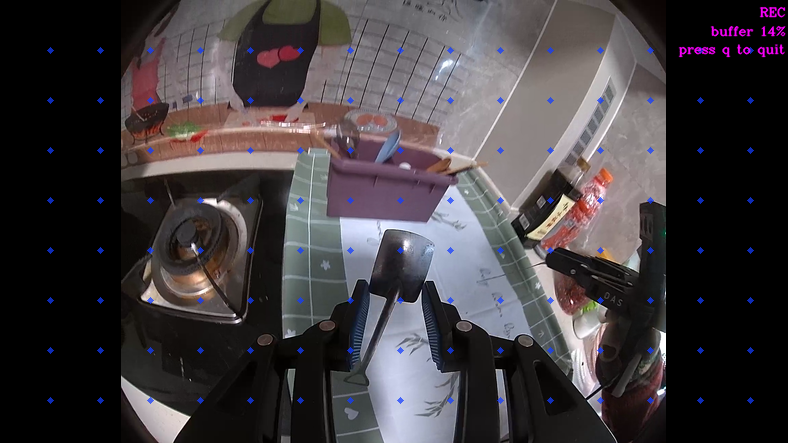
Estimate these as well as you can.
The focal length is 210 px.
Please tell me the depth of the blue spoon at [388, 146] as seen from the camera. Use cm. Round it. around 31cm
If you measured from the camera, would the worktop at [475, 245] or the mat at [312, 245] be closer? the mat
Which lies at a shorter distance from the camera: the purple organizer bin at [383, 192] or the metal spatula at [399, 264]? the metal spatula
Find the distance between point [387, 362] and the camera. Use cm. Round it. around 21cm
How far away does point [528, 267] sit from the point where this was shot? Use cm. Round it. around 37cm
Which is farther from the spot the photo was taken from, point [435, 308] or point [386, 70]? point [386, 70]
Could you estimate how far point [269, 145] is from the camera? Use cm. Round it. around 37cm
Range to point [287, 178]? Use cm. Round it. around 34cm
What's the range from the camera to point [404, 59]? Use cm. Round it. around 31cm
